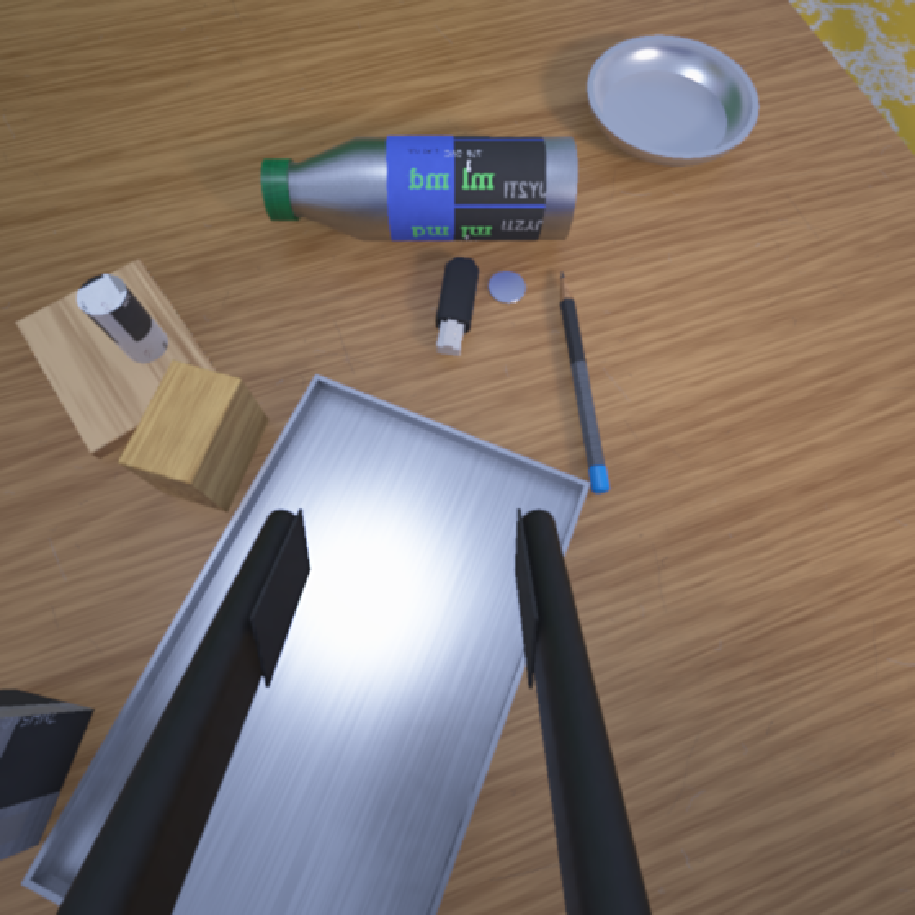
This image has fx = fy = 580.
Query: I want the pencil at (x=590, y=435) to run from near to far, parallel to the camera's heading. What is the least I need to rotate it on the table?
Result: 8°
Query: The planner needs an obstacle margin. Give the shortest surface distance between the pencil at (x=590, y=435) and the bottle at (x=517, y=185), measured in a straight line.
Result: 1.6 cm
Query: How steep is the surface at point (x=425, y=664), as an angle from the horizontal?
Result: 0°
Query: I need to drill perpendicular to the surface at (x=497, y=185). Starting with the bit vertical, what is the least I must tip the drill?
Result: 40°
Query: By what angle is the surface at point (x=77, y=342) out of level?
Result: 0°
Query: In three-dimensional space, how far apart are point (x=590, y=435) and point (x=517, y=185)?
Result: 12.7 cm
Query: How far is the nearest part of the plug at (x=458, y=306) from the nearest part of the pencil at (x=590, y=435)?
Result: 4.4 cm
